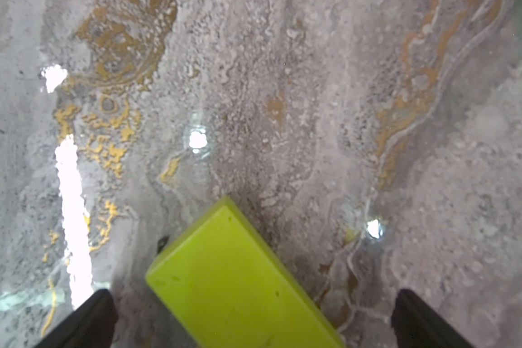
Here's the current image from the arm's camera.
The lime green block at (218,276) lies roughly 2 centimeters from the fingertips.
